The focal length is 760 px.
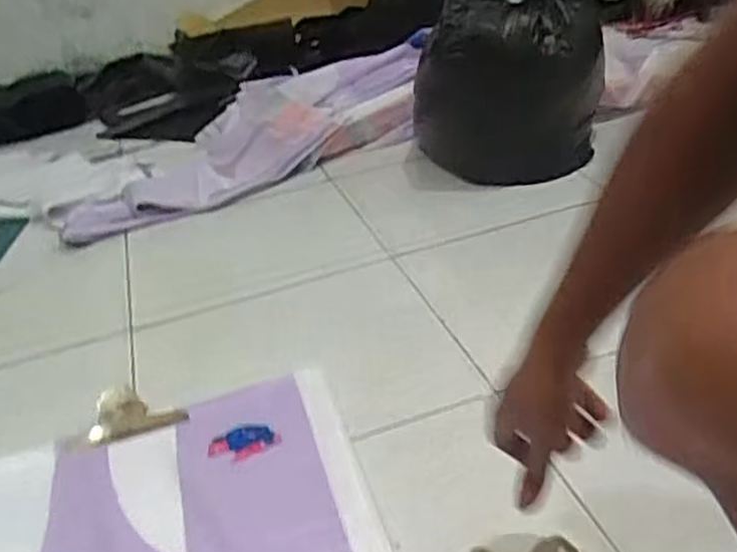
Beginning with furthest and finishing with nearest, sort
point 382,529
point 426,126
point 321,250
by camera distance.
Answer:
point 426,126
point 321,250
point 382,529

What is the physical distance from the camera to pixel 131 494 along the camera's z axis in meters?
0.790

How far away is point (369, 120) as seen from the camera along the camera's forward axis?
1.653 metres

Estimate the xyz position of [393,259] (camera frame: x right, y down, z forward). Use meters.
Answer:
(0.042, -0.023, 1.210)

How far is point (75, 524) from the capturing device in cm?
76.3

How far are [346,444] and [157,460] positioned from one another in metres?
0.205

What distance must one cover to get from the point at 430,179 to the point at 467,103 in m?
0.155

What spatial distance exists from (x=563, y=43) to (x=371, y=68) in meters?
0.529

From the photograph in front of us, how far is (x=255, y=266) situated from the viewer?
119.0 cm

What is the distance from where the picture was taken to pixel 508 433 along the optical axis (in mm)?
586

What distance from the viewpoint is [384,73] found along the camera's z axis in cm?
172.8

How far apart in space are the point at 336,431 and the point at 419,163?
0.832 metres

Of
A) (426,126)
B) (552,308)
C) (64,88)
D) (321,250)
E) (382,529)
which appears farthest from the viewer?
(64,88)

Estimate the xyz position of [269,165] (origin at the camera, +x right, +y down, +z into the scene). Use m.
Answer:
(-0.191, -0.215, 1.582)

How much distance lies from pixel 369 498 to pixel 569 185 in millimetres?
841

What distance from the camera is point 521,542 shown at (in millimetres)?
651

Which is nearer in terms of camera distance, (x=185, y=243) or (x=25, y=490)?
(x=25, y=490)

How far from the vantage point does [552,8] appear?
4.286ft

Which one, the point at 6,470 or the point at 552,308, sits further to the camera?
the point at 6,470

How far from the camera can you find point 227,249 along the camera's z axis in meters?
1.202

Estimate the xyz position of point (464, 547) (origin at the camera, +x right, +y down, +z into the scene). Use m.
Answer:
(0.088, 0.247, 0.666)

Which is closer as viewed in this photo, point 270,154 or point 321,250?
point 321,250

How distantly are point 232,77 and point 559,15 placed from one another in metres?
1.124
